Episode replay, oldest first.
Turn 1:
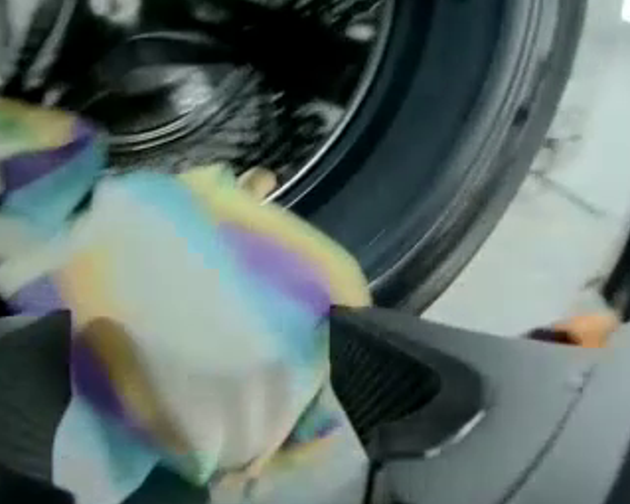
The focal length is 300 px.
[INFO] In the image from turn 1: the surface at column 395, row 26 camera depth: 6.4 inches.
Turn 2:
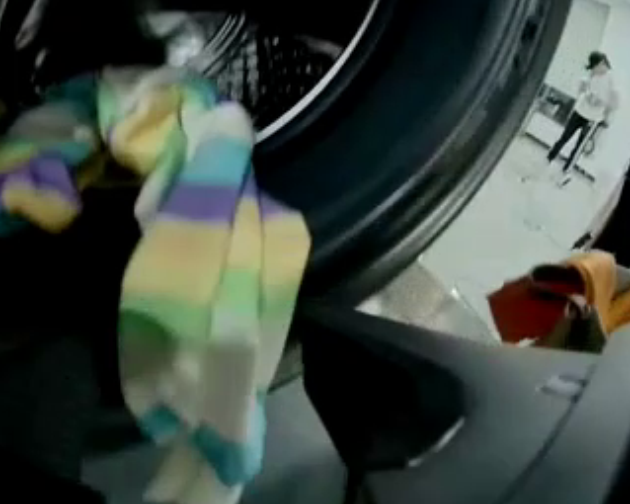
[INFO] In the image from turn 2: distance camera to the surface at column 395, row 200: 6.4 inches.
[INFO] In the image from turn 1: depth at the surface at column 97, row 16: 10.4 inches.
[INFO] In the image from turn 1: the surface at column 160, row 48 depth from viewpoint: 14.1 inches.
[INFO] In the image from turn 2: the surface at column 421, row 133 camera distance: 6.0 inches.
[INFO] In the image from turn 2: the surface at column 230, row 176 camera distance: 4.5 inches.
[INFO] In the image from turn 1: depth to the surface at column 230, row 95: 18.5 inches.
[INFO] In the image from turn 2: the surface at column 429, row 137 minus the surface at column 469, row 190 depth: -2.0 inches.
